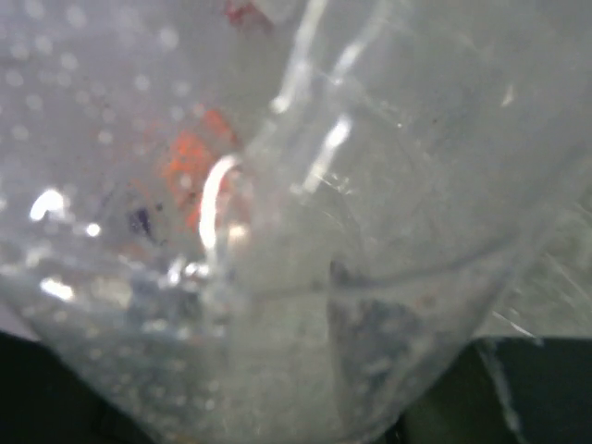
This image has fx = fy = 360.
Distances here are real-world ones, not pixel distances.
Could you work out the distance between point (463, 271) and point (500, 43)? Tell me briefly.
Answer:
Approximately 7.4 in.
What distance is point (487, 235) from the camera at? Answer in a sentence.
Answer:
I'd estimate 10.2 in.
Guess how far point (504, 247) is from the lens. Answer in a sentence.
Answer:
The camera is 10.1 in from point (504, 247).
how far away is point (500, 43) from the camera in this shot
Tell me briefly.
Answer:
Around 11.3 in.
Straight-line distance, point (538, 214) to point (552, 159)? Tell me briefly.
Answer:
About 1.5 in.
